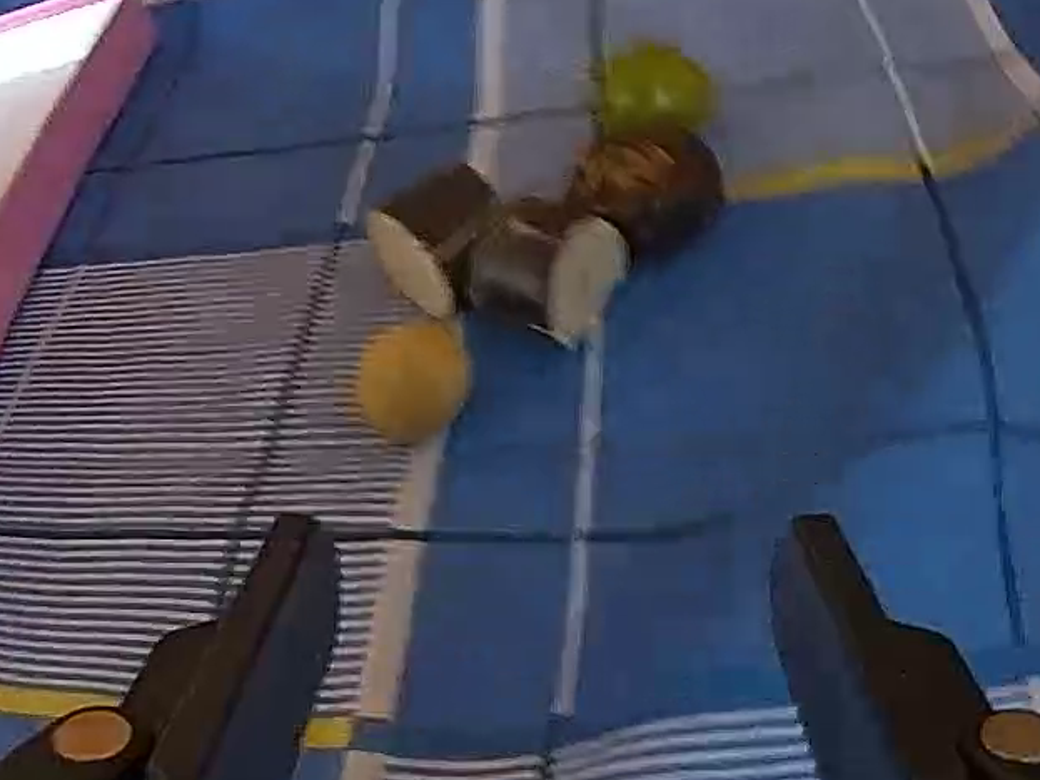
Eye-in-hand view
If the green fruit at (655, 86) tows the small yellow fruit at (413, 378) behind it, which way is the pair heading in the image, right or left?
Right.
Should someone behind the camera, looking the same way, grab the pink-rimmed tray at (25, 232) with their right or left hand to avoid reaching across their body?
Left.
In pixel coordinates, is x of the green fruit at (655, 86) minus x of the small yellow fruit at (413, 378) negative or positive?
Positive.
